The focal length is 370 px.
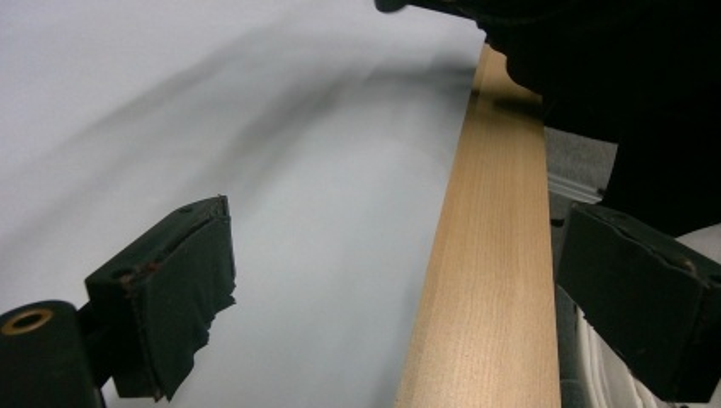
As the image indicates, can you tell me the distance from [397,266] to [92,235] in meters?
0.146

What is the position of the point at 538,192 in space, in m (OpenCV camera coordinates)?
(0.131, -0.009, 0.272)

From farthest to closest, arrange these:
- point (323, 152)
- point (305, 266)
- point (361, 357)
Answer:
1. point (323, 152)
2. point (305, 266)
3. point (361, 357)

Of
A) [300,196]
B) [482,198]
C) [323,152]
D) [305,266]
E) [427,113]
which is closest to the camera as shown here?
[305,266]

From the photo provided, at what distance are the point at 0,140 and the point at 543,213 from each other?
13.29 inches

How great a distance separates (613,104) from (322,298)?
286mm

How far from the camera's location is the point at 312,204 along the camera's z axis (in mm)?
206

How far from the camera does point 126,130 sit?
22.8 cm

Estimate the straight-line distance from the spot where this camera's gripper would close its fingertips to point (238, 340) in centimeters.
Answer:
8.3

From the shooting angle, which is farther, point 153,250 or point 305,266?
point 305,266

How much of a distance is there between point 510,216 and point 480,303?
78 millimetres

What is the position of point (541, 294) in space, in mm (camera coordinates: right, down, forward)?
(102, 51, 207)

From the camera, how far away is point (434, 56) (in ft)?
1.206

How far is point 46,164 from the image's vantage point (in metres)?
0.200

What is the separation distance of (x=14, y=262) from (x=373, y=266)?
157mm

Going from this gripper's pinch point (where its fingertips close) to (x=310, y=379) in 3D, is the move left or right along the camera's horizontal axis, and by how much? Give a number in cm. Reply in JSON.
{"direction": "left", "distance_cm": 2.9}

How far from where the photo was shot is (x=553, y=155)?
1412mm

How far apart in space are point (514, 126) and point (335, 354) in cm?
27.2

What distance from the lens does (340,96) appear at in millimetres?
291

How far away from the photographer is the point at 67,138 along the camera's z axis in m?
0.216

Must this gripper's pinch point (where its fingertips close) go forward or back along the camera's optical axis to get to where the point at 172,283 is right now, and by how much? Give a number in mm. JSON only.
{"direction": "back", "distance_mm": 45}

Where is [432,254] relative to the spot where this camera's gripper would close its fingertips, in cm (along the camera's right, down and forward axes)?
(3.3, 2.2, 10.5)

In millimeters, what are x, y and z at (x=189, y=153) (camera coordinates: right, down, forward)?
(-103, -30, 221)

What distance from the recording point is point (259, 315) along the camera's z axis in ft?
0.515

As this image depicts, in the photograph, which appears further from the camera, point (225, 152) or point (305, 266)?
point (225, 152)

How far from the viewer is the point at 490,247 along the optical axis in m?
0.228

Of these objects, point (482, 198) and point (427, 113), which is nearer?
point (482, 198)
